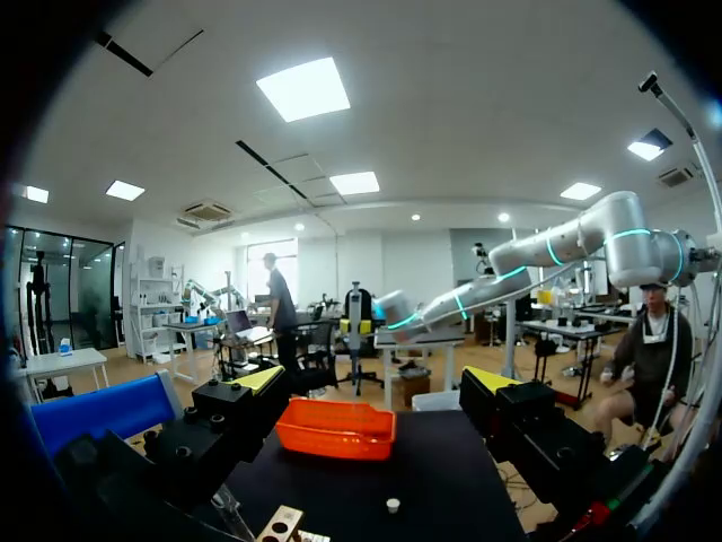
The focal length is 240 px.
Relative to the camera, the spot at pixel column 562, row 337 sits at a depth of 3.26 m.
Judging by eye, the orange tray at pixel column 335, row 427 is 0.57 m from the camera.
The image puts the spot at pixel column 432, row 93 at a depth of 1.42 m.
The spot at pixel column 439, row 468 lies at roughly 0.39 m from the camera.
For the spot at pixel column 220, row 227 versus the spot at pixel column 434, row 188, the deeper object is the spot at pixel column 220, row 227.
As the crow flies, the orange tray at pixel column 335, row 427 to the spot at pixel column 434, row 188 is 3.51 m.
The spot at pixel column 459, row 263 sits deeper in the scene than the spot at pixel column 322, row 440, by 4.80 m.
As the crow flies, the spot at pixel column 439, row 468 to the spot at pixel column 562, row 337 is 4.40 m.
